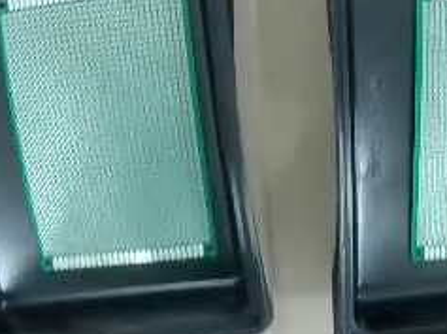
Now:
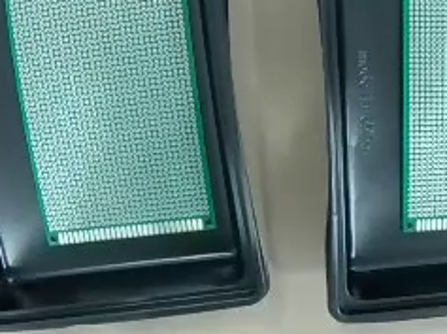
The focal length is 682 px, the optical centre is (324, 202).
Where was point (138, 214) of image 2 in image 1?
[136, 239]
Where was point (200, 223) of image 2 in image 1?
[201, 250]
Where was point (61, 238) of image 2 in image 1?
[55, 263]
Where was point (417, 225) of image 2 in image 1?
[426, 253]
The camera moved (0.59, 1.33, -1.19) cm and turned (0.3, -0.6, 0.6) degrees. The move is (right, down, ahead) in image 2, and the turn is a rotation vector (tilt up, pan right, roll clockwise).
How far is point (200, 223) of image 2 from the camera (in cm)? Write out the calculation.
Match in image 1: (201, 250)
Lens distortion: small
With the camera's turn undone = (201, 250) rotated by (-0.3, 0.6, -0.6) degrees = (209, 255)
Disparity in y = 255 - 223 = 32 px
Pixels from centre = 255 - 202 = 53 px
Depth = (focal length * move down - pixels from centre * move ahead) / disparity = (682 * 1.33 - 53 * (-1.19)) / 32 = (907.06 - (-63.07)) / 32 = 970.13 / 32 = 30.3 cm
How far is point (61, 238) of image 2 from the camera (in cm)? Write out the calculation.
Match in image 1: (55, 263)
Lens distortion: too large to triangulate
Depth by eye ~ 30.2 cm
